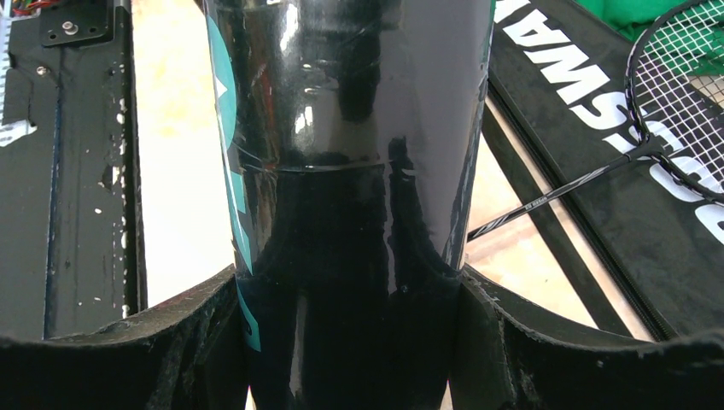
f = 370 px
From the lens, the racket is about 337mm away.
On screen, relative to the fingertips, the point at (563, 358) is lower.
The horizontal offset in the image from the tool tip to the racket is 294mm right.
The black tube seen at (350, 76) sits 94mm from the gripper's fingertips.
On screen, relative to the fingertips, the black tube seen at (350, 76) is higher.
